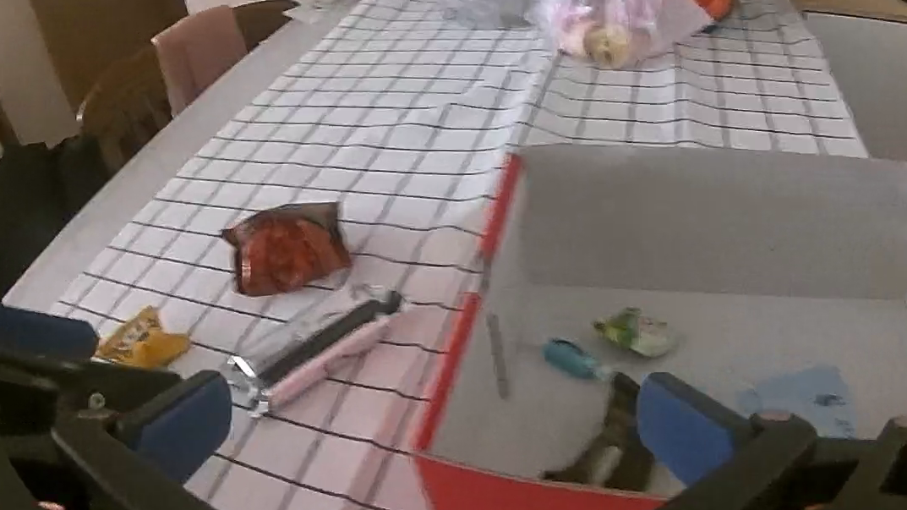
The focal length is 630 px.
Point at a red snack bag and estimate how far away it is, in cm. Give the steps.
Position in the image: (288, 248)
Edge pixels: (234, 261), (341, 236)
Size in the image = sqrt((341 - 234)^2 + (261 - 236)^2) = 110 px
Real size: about 8.0 cm
Distance from the camera = focal length * real size / size in the image = 630 * 8.0 / 110 = 45.8 cm
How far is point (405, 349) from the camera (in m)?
0.403
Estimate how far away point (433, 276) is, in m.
0.453
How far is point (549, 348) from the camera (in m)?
0.374
